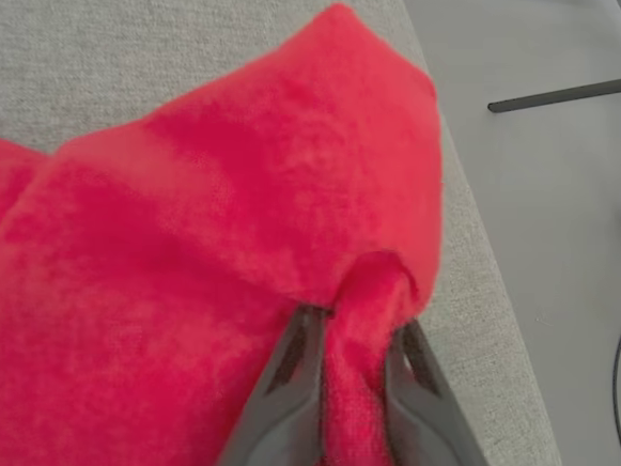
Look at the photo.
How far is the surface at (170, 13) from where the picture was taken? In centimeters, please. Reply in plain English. Along the camera's viewing axis, the surface at (170, 13) is 22.7 centimeters out.
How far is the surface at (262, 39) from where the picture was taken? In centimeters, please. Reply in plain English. Along the camera's viewing axis, the surface at (262, 39) is 24.0 centimeters out.
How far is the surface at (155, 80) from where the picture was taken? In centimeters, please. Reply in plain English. Along the camera's viewing axis, the surface at (155, 80) is 21.1 centimeters out.
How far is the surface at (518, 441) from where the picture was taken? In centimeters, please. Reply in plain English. Along the camera's viewing axis, the surface at (518, 441) is 23.0 centimeters out.
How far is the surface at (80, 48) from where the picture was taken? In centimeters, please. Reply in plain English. Along the camera's viewing axis, the surface at (80, 48) is 20.5 centimeters out.
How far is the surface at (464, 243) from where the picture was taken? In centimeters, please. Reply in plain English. Along the camera's viewing axis, the surface at (464, 243) is 25.7 centimeters out.
